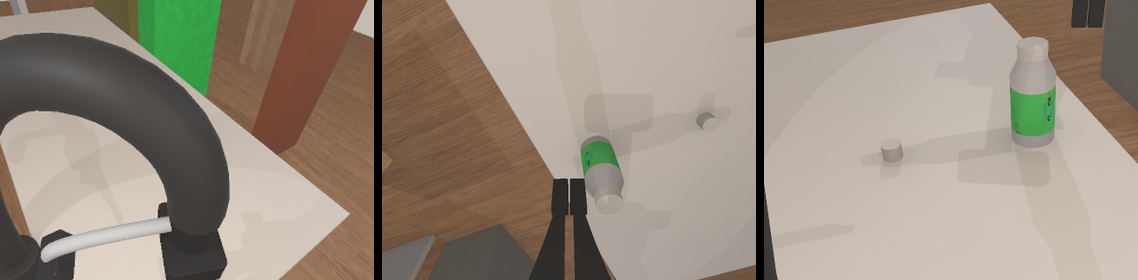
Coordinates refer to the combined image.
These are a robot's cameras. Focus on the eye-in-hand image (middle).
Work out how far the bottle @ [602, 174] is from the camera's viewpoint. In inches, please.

about 10.7 in

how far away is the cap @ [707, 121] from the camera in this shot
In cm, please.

about 31.7 cm

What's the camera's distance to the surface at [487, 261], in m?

about 1.330 m

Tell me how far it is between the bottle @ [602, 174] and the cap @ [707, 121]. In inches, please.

about 6.4 in

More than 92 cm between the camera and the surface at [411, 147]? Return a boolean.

true

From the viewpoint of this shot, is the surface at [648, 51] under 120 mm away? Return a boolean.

false

